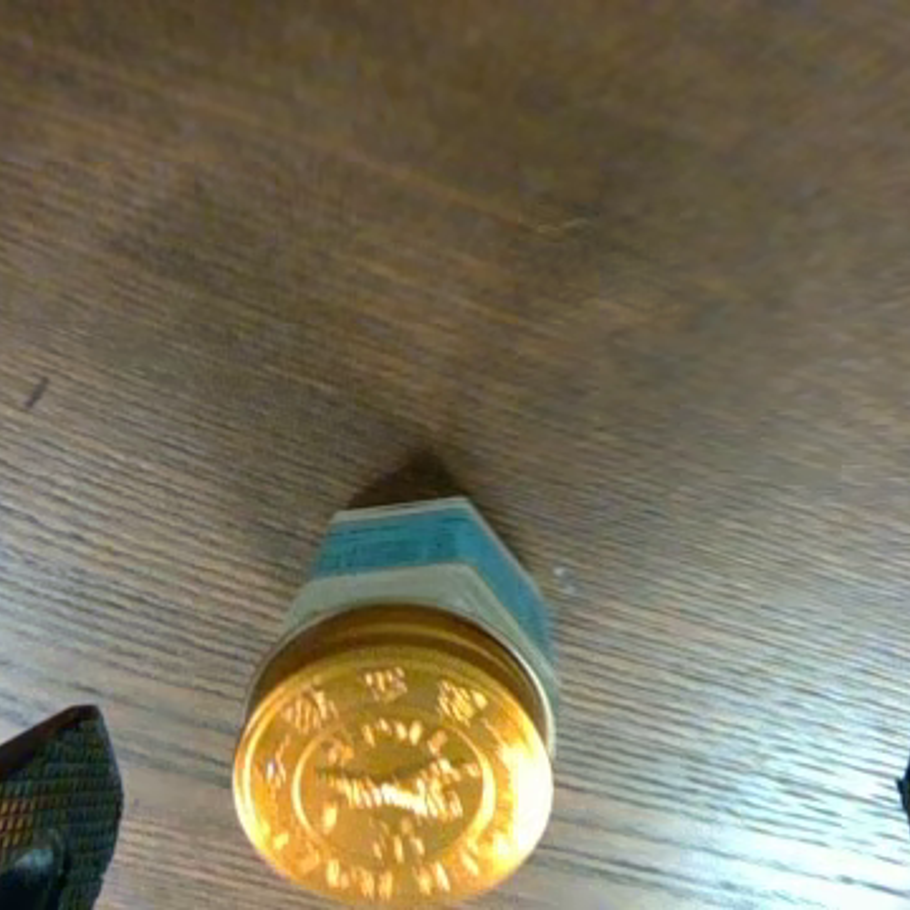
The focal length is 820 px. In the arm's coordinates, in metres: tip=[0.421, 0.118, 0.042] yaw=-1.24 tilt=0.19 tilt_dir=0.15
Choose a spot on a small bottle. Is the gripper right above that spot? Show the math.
Small bottle: at (393, 769)
Going straight down, the gripper lands at: (512, 734)
Gap right in the picture ≈ -0.014 m
Gap up in the picture ≈ -0.005 m
Picture right, in the arm's axes = (cos(yaw), sin(yaw)) = (cos(-1.24), sin(-1.24)) = (0.325, -0.946)
Picture up, in the arm's axes = (-sin(yaw), cos(yaw)) = (0.946, 0.325)
Move = gap right · picture right + gap up · picture up = -0.014 · (0.325, -0.946) + (-0.005) · (0.946, 0.325) = (-0.009, 0.012) m
Target = tip + move = (0.421, 0.118) + (-0.009, 0.012) = (0.412, 0.130) m
Distance to move = √((-0.009)² + 0.012²) = 0.015 m
Lined up (within 0.02 m)? 0.015 < 0.02, so yes
